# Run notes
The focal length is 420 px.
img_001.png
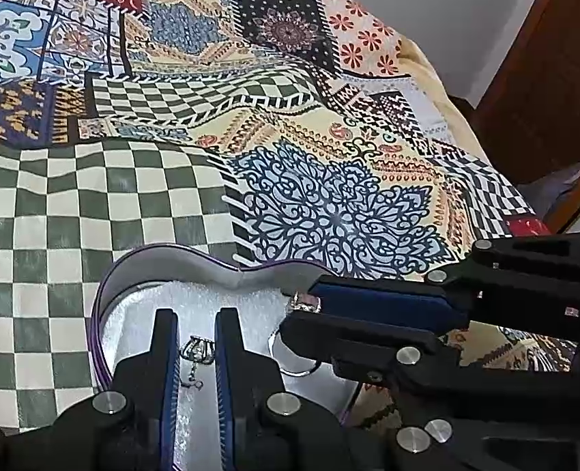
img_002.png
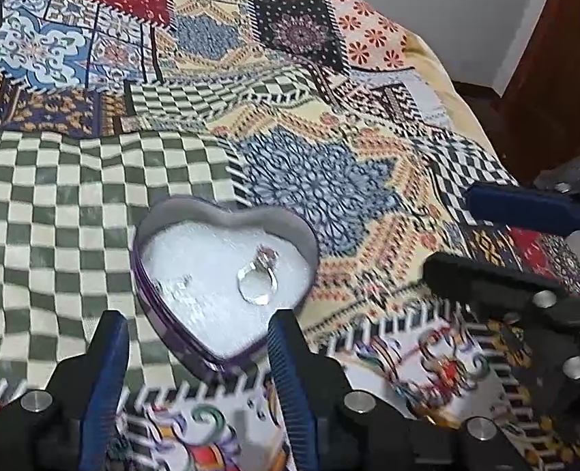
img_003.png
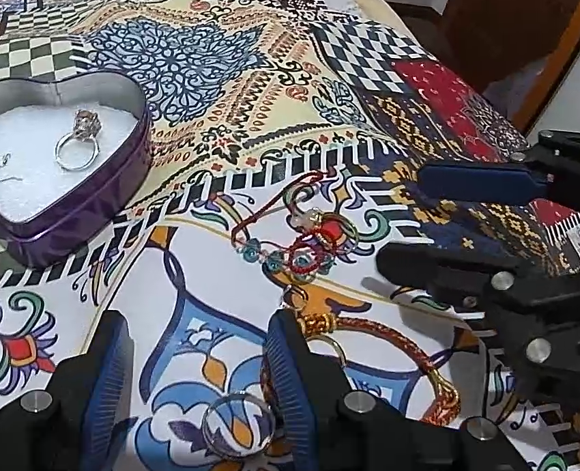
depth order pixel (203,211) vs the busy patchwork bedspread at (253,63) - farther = the busy patchwork bedspread at (253,63)
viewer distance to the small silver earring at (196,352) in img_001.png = 14.3 centimetres
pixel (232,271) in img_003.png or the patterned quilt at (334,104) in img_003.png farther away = the patterned quilt at (334,104) in img_003.png
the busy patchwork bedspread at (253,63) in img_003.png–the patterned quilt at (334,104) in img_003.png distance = 5.3 centimetres
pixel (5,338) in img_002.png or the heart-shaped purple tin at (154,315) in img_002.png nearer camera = pixel (5,338) in img_002.png
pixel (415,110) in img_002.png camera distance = 60.2 centimetres
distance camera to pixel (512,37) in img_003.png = 154.4 centimetres
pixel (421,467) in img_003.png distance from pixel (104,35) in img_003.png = 28.8 centimetres
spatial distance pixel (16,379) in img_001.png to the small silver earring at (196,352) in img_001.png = 6.9 centimetres
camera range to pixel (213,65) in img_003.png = 25.3 centimetres
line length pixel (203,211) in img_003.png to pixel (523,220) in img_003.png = 19.8 centimetres
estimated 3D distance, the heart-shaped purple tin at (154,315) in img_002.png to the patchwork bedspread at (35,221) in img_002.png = 9.3 centimetres
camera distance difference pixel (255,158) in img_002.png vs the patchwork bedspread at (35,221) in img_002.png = 8.6 centimetres
